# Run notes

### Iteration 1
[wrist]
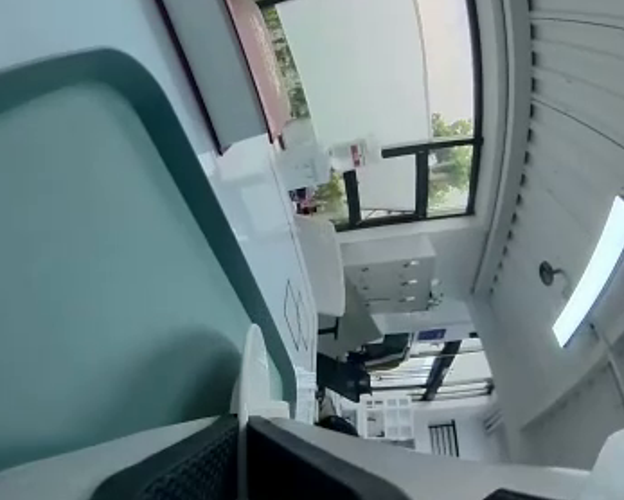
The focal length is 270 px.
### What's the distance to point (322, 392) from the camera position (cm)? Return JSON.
{"estimate_cm": 346.3}

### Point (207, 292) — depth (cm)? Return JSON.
{"estimate_cm": 15.5}


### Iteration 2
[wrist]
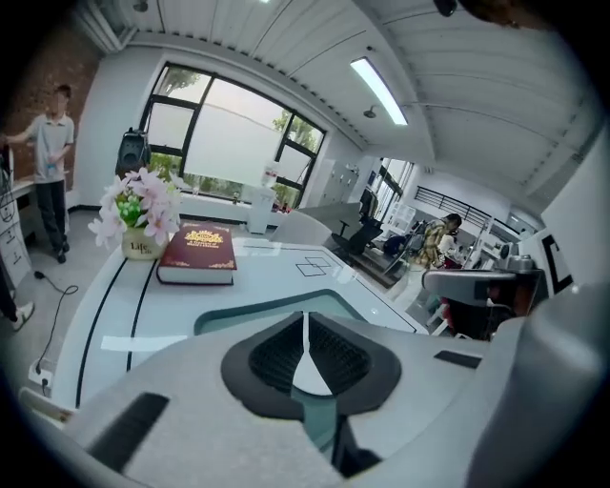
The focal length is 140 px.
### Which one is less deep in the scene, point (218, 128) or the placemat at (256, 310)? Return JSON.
{"estimate": "placemat at (256, 310)"}

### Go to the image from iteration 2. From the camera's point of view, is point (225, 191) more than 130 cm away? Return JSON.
{"estimate": true}

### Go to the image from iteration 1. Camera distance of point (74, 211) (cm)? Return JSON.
{"estimate_cm": 7.0}

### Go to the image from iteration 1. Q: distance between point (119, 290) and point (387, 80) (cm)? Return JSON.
{"estimate_cm": 311.2}

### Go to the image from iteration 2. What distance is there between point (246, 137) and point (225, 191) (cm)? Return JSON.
{"estimate_cm": 110.0}

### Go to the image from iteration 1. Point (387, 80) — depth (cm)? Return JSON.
{"estimate_cm": 255.9}

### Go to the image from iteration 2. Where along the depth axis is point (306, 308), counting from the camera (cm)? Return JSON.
{"estimate_cm": 31.5}

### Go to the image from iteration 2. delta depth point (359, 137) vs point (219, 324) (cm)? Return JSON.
{"estimate_cm": 289.9}

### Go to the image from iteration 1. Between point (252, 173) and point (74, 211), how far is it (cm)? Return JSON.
{"estimate_cm": 24.7}

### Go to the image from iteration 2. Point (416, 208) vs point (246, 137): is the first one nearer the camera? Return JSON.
{"estimate": false}

